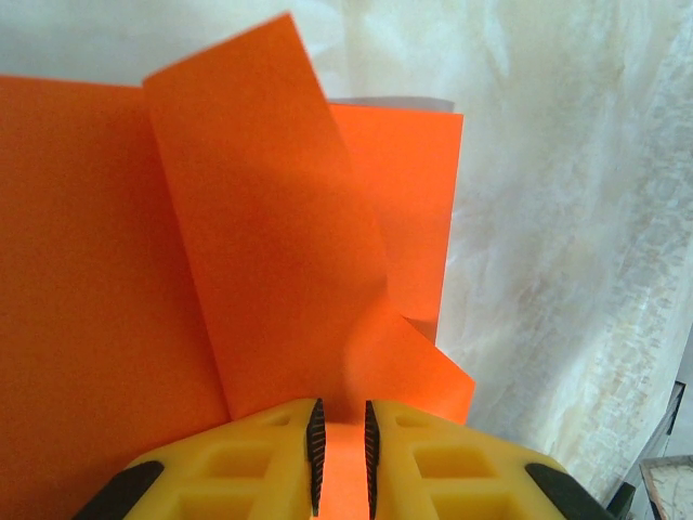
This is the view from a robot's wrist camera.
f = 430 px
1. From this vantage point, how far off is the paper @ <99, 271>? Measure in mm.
57 mm
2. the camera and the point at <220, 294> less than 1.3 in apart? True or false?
false
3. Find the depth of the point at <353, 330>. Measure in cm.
9.0 cm
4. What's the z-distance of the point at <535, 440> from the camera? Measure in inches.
8.0 in
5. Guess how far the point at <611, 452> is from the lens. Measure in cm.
34.2 cm
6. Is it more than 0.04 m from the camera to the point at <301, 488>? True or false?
true
